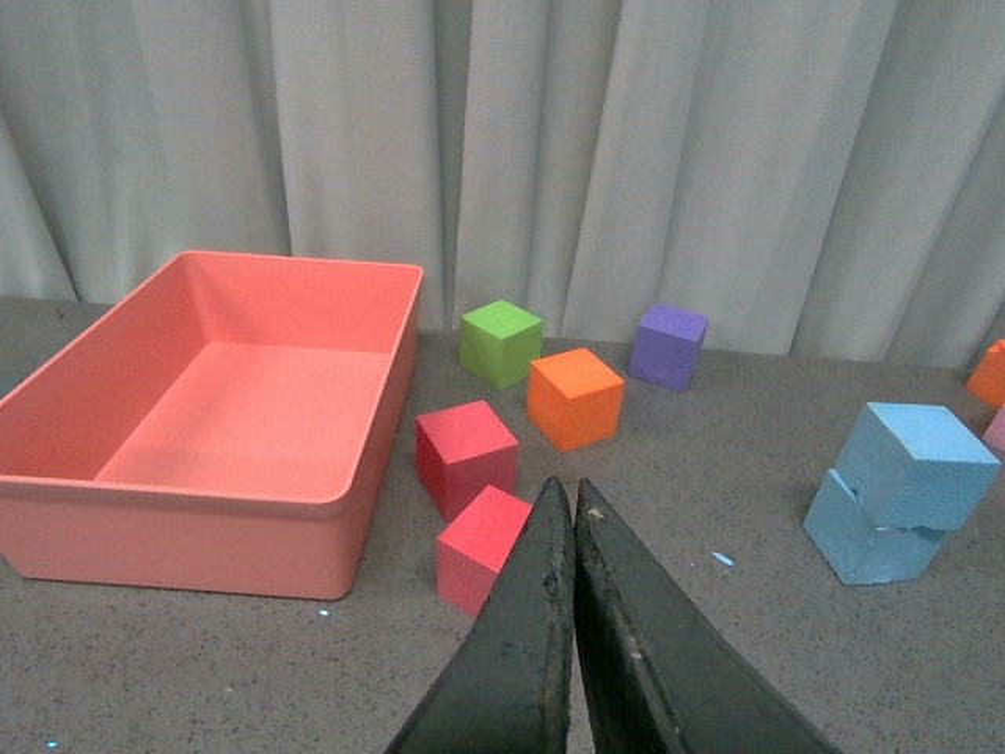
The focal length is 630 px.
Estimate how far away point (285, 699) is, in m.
0.357
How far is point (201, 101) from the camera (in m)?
0.602
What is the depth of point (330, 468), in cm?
51.8
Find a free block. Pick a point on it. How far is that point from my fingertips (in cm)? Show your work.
Where the fingertips would meet: at (556, 518), depth ≈ 10.2 cm
Free block: at (465, 448), depth ≈ 45.7 cm
Ahead = object depth − fingertip depth = 45.7 − 10.2 = 35.5 cm
Right of the fingertips ≈ -3.5 cm
Down from the fingertips ≈ 2.4 cm
Straight-line distance = √(ahead² + right² + down²) = √(35.5² + (-3.5)² + 2.4²) = 35.8 cm
